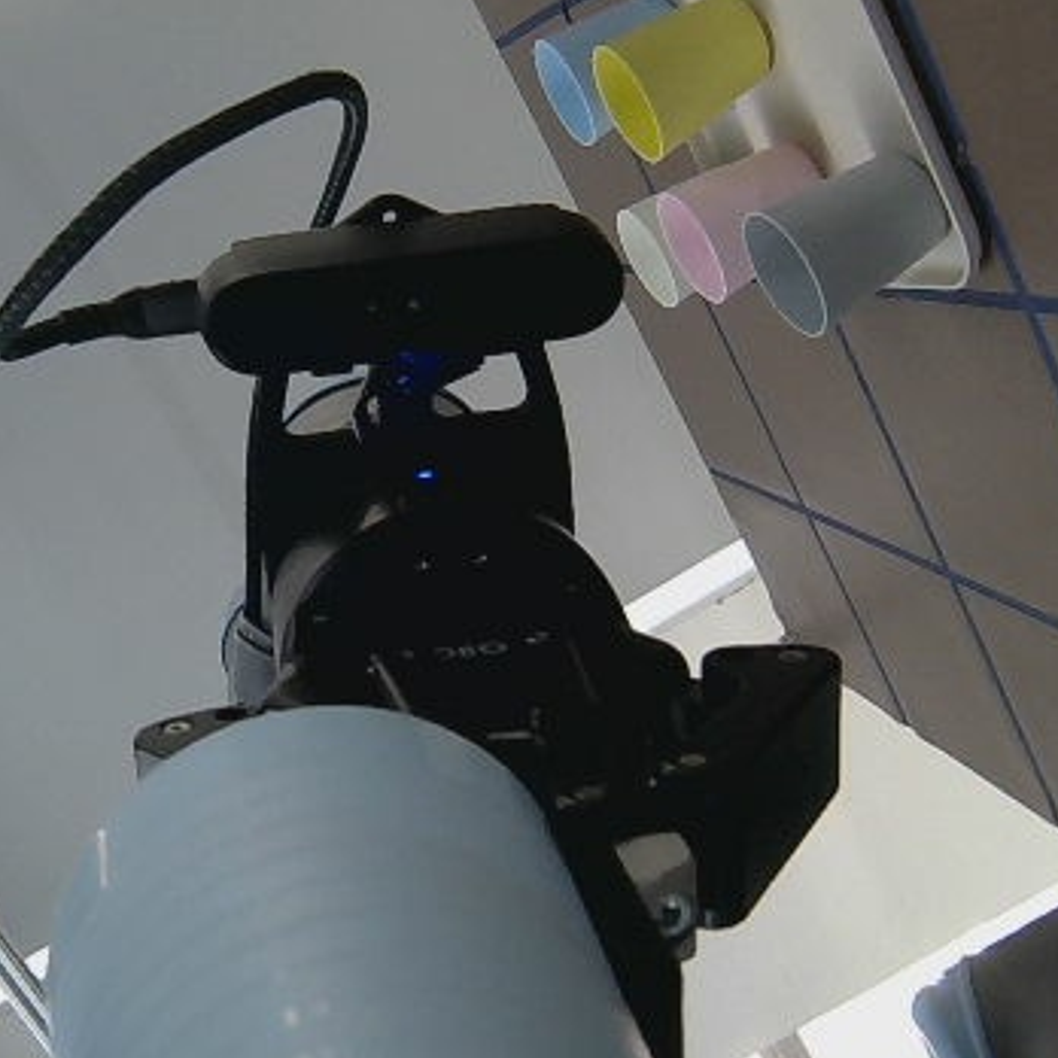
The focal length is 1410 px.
The real-world distance between the IKEA cup at (636, 226) and the yellow cup at (676, 68) is approximately 0.137 m.
The longest visible dimension of the yellow cup at (676, 68) is 0.099 m.
A gripper closing on the yellow cup at (676, 68) needs an opening of about 0.064 m.
